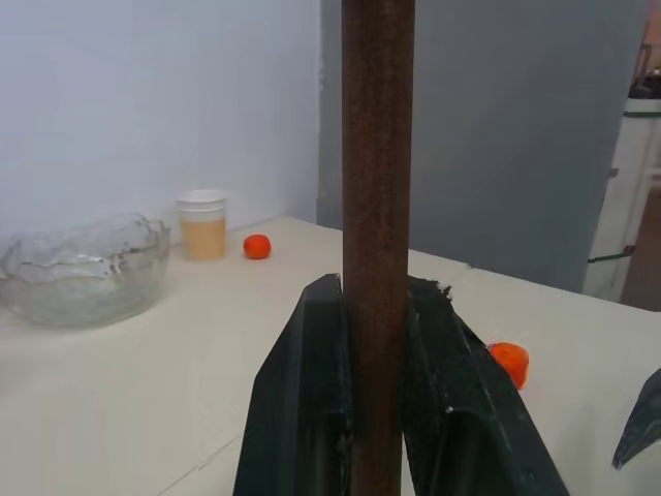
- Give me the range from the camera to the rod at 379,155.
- Roughly 6.8 cm.
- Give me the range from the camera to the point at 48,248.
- Roughly 48.2 cm.
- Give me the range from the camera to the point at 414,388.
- Roughly 6.9 cm.
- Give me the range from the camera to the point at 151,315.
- Roughly 44.7 cm.
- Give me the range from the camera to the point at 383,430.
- Roughly 7.7 cm.
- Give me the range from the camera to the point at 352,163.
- Roughly 6.9 cm.
